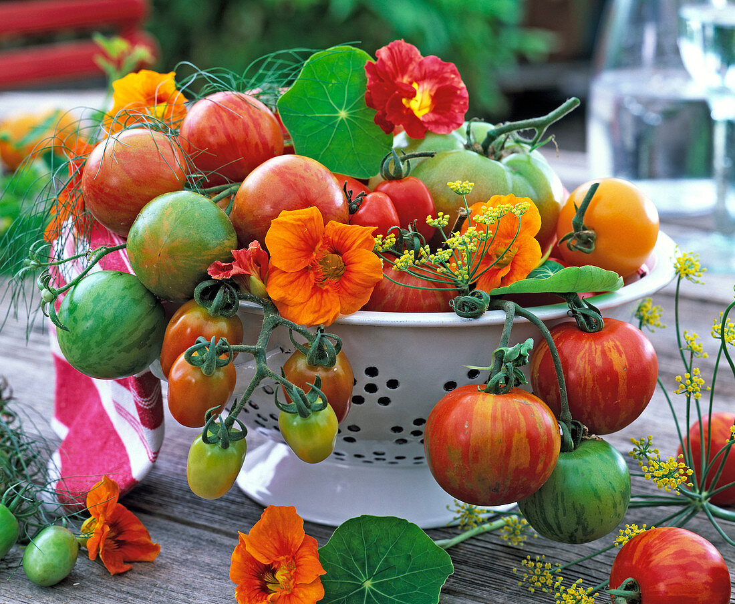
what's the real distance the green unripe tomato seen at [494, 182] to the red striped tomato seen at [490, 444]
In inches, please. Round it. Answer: 6 inches
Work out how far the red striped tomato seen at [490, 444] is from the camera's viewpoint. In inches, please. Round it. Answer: 21 inches
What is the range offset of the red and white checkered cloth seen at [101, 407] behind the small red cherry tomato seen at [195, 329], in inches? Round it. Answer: 5 inches
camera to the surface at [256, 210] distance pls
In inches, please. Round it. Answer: 22 inches
